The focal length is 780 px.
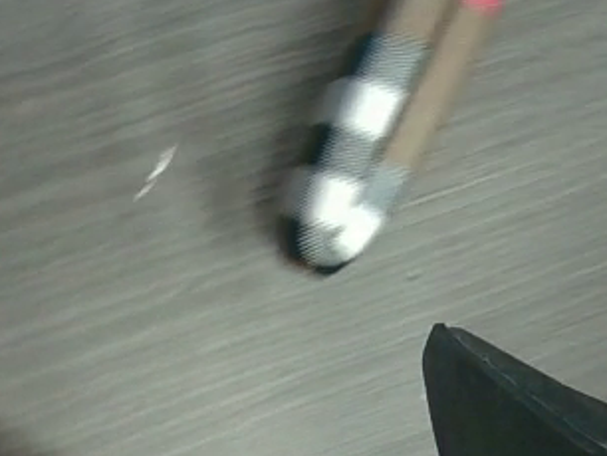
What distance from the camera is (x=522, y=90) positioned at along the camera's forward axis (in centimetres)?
33.3

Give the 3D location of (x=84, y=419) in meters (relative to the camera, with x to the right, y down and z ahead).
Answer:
(-0.088, 0.077, 0.303)

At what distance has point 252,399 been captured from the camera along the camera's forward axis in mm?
319

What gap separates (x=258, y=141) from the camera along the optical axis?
0.31 m

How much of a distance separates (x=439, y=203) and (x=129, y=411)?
0.501ft

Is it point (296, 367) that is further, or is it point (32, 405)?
point (296, 367)

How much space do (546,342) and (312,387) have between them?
0.341ft

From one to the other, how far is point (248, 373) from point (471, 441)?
200mm

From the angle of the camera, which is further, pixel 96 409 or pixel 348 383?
pixel 348 383

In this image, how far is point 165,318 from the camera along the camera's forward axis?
12.11 inches

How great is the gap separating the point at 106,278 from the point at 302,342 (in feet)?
0.28

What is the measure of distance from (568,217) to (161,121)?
0.576 feet

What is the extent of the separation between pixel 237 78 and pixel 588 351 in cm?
19.2

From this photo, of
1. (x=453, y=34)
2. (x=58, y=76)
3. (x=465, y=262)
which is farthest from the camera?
(x=465, y=262)

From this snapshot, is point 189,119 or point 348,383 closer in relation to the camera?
point 189,119

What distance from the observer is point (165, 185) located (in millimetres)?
303

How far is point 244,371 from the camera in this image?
317mm

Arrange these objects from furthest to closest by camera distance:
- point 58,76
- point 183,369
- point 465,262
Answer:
1. point 465,262
2. point 183,369
3. point 58,76

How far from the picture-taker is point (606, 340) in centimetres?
35.2

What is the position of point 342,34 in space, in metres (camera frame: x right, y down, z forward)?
(0.015, -0.077, 0.314)

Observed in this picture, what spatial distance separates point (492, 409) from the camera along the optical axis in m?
0.12

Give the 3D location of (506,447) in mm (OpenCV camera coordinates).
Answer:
(28, 30, 111)

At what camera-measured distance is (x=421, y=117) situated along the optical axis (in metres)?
0.26
